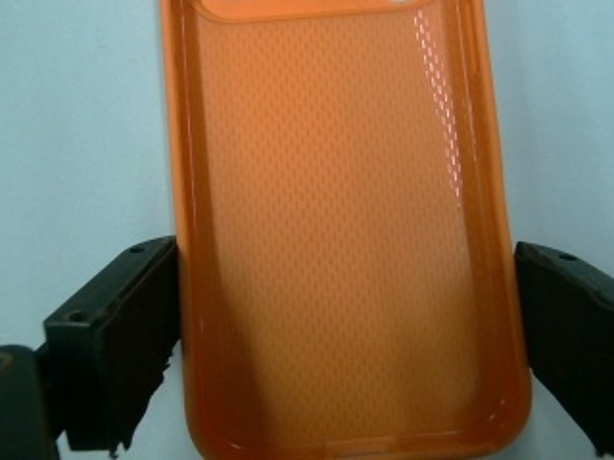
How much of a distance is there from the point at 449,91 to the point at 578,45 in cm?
5.6

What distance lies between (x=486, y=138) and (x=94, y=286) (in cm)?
8.6

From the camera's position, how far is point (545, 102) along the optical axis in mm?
120

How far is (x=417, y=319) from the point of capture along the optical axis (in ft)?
0.314

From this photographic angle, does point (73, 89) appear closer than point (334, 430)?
No

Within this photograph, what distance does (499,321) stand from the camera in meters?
0.093

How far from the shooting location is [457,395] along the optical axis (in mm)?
93

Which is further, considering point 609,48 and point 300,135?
point 609,48

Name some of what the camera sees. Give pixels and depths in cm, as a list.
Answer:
- case (342, 238): 9.7 cm

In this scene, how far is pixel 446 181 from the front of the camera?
0.322 feet

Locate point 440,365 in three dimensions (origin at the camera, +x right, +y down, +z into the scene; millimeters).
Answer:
(30, 31, 94)

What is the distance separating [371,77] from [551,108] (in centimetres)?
5.9

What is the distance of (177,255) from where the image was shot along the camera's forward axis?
0.090 metres

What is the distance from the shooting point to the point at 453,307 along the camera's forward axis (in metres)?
0.096

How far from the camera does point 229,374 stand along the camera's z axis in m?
0.094

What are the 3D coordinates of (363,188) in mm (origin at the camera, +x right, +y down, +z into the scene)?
(13, -10, 98)
